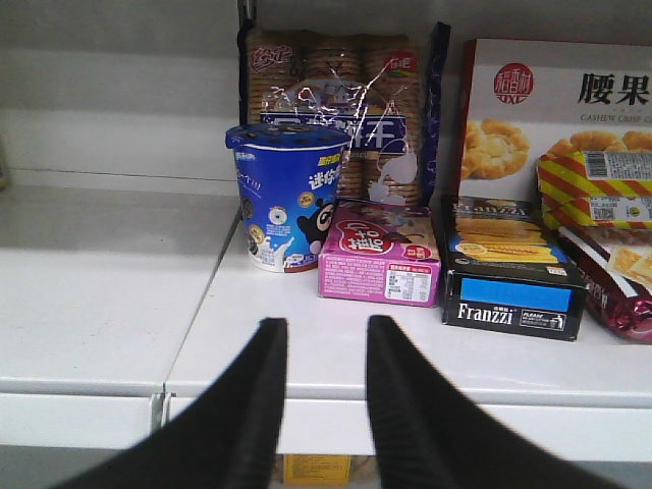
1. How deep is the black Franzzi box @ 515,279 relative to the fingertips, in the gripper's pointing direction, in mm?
Roughly 181 millimetres
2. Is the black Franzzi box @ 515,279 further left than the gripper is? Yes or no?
No
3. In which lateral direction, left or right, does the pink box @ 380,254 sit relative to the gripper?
Right
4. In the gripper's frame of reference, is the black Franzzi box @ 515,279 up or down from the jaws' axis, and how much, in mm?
Down 72 millimetres
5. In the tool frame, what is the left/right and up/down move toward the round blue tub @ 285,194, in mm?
Left 28 millimetres and down 39 millimetres
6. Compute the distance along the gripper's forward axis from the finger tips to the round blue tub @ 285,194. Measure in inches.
Roughly 10 inches
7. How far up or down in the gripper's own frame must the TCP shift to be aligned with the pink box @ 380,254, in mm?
Down 76 millimetres
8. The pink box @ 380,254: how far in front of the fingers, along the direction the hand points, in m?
Roughly 0.23 metres
